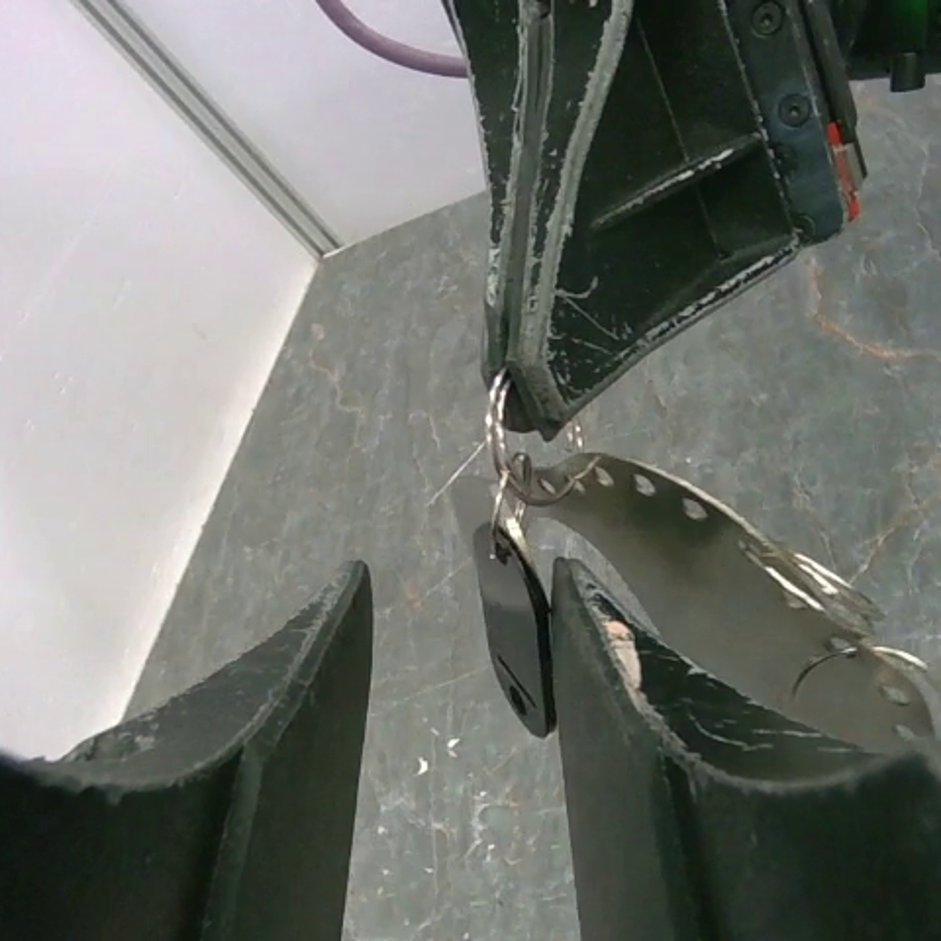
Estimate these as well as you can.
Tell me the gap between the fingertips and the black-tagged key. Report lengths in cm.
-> 0.9 cm
